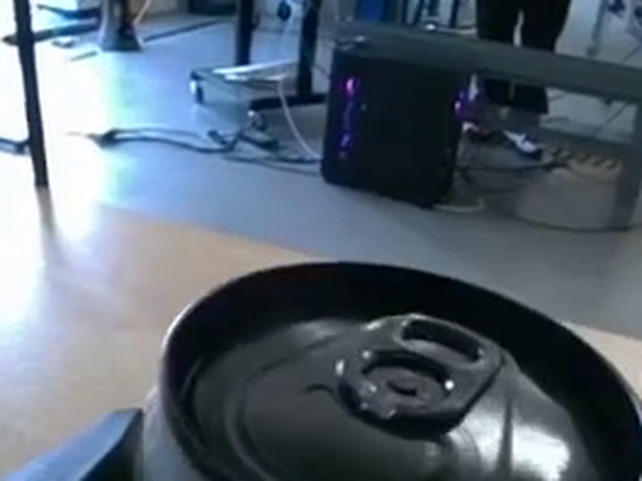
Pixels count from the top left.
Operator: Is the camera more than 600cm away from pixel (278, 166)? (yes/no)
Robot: no
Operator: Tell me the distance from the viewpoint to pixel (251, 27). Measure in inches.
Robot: 158.4in
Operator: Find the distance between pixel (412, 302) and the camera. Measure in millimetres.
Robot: 101mm
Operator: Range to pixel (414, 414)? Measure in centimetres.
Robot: 7.9cm
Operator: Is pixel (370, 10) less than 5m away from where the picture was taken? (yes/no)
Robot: yes
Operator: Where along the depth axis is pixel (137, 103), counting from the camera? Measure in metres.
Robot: 3.751m
